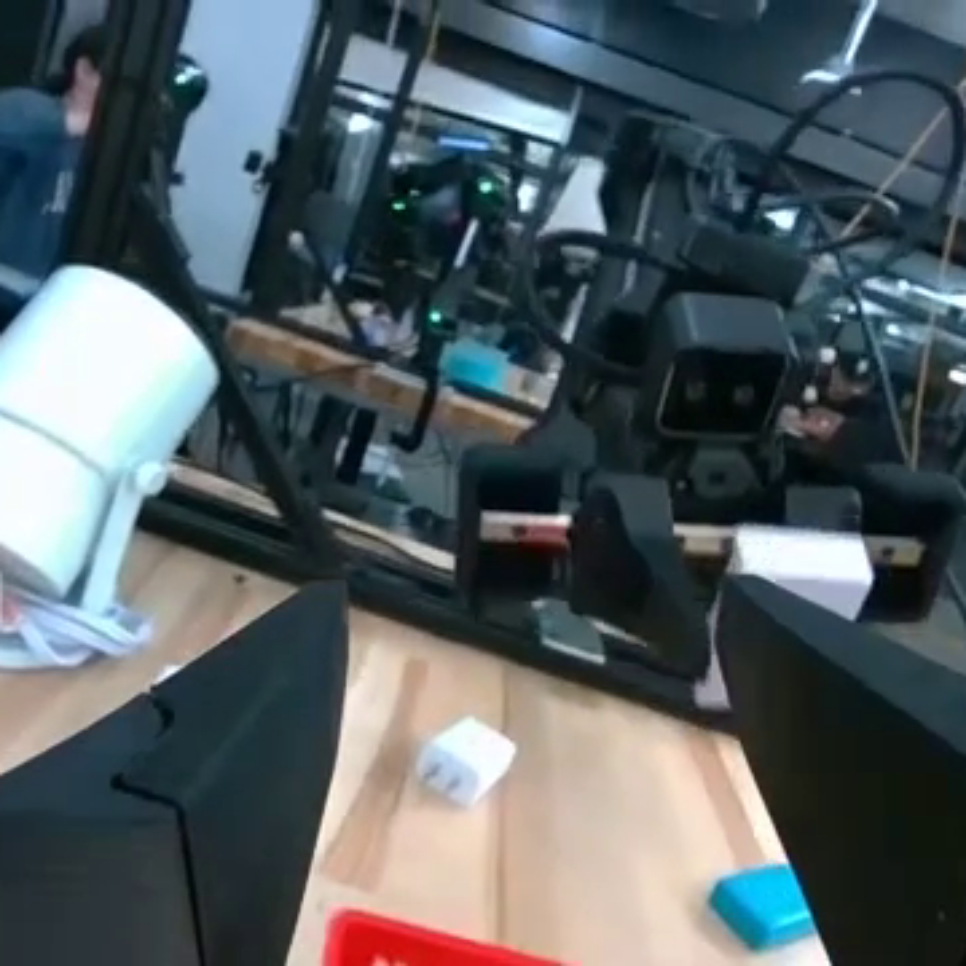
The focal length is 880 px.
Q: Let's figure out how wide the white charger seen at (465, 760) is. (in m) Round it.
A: Around 0.04 m.
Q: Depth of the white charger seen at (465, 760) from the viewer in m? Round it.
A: Around 0.47 m.
